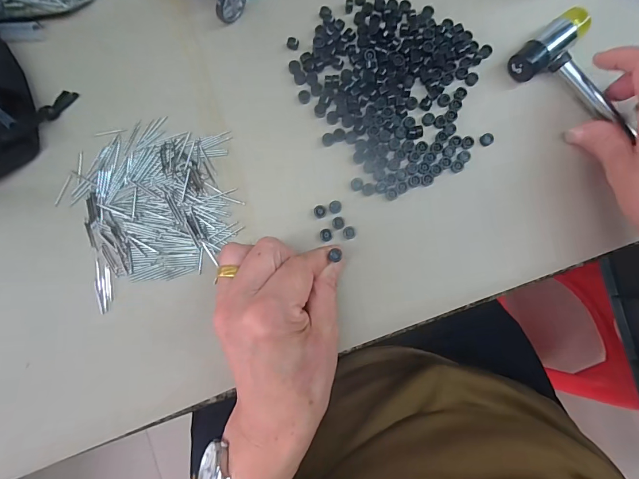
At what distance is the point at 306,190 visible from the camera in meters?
0.265

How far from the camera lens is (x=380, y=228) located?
0.879 feet

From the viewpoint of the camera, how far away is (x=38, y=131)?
0.849 ft

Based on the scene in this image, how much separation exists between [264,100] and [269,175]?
0.058m

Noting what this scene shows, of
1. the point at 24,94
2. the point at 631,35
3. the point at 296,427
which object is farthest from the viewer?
the point at 631,35

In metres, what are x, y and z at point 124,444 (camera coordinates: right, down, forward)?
(-0.729, 0.767, 1.376)

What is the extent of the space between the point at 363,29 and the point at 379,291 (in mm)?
201

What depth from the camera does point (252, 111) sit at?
0.883 ft

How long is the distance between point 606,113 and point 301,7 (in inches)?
9.65

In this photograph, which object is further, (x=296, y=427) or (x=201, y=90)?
(x=201, y=90)

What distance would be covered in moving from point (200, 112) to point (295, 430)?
22.6 cm

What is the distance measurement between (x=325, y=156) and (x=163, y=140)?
119 mm

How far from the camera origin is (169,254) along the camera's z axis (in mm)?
257

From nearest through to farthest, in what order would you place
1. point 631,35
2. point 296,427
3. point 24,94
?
1. point 296,427
2. point 24,94
3. point 631,35

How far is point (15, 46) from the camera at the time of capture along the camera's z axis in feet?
0.871

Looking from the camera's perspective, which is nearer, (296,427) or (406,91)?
(296,427)

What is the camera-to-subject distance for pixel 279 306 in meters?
0.193

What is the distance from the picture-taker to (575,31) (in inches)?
10.27

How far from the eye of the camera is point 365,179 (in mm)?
267

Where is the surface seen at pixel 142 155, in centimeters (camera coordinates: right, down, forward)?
(-12.9, -6.1, 26.4)

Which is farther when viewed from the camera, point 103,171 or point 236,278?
point 103,171

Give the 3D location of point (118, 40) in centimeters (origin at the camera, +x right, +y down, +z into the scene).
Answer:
(-15.4, -15.3, 27.8)

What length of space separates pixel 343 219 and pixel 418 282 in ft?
0.240
